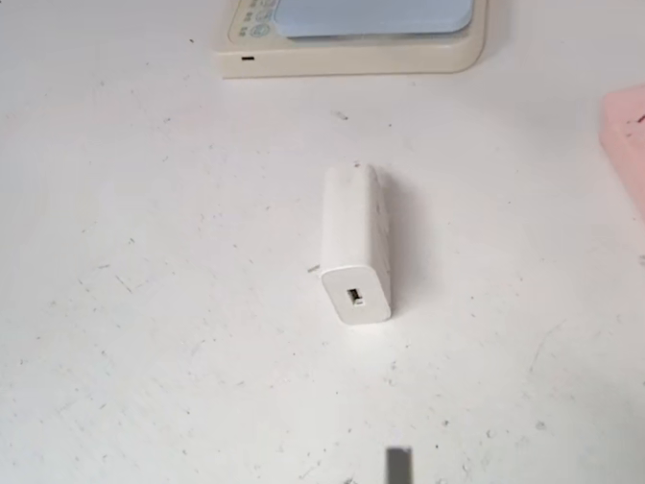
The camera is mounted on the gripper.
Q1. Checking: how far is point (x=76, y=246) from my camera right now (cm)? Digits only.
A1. 39.2

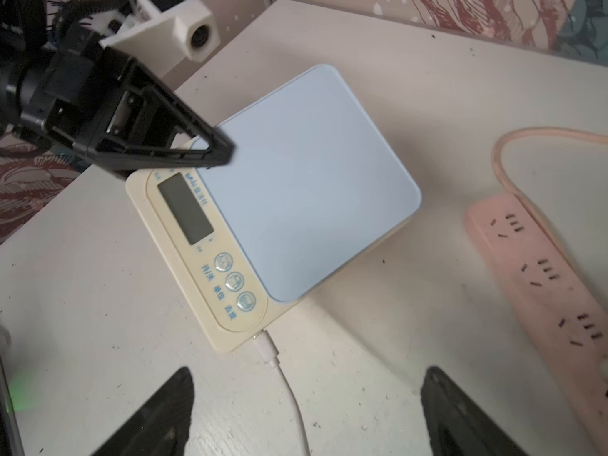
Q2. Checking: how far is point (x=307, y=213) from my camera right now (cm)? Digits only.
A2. 19.1

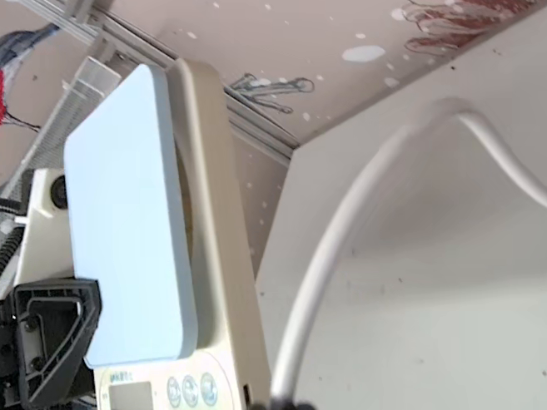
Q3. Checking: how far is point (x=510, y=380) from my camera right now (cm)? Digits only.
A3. 43.2

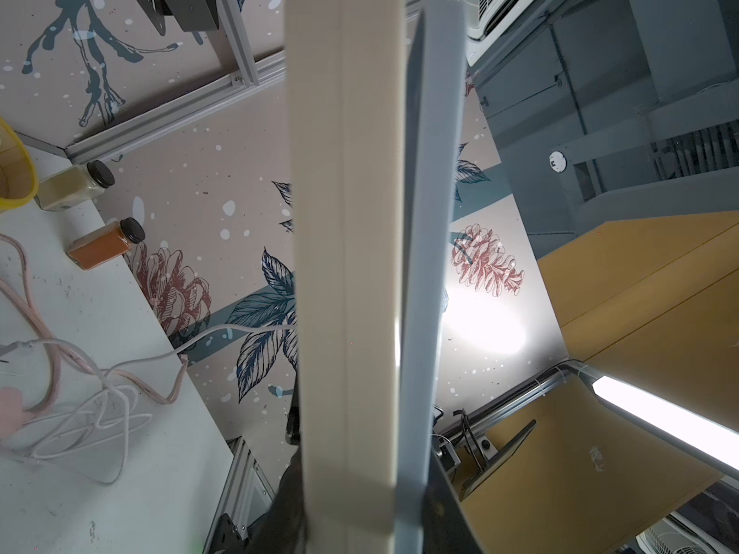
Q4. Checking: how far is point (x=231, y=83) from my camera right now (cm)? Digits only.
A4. 69.4

